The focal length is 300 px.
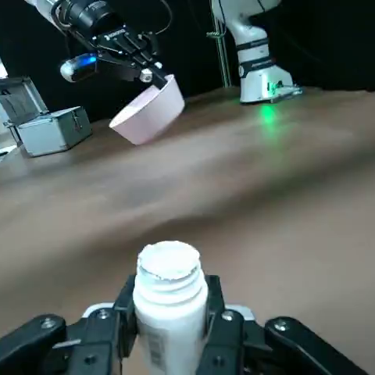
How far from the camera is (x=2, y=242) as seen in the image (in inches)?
19.92

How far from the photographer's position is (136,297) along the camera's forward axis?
123 mm

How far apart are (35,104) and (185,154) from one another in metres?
0.85

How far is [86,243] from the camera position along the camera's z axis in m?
0.44

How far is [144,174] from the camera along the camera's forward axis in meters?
0.66

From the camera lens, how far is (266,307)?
26.2cm

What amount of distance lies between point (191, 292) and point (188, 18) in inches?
67.62

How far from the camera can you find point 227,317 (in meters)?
0.10

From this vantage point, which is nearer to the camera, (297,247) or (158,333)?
(158,333)

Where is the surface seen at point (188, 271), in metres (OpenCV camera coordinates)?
(0.000, 0.033, 0.119)

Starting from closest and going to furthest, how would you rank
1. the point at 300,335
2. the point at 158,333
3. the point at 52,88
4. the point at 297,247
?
the point at 300,335
the point at 158,333
the point at 297,247
the point at 52,88

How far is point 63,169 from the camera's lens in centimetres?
85.7

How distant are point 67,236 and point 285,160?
398 mm

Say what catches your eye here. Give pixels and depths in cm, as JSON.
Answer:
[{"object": "white bottle", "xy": [171, 313], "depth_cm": 11.8}]

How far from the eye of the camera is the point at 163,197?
20.68 inches

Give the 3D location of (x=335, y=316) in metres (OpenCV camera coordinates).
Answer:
(0.118, 0.104, 0.238)

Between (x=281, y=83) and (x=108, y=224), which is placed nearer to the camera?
(x=108, y=224)

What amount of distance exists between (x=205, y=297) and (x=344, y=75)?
1050 millimetres
